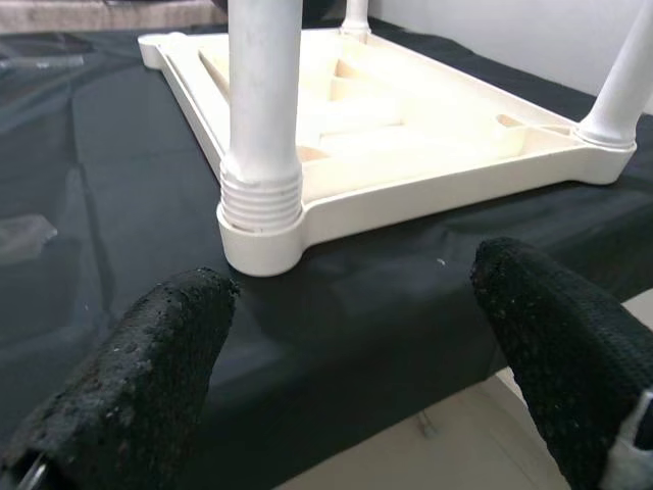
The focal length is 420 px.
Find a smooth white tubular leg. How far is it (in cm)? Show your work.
Pixel: (259, 167)
Opposite edges: (231, 116), (296, 116)
Size in pixels = 296 − 231 = 65 px
Real size ≈ 3.3 cm
Distance from the camera = focal length × real size ÷ size in pixels = 420 × 3.3 ÷ 65 = 21.3 cm
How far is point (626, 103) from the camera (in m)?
0.362
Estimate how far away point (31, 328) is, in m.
0.222
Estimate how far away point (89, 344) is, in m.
0.217
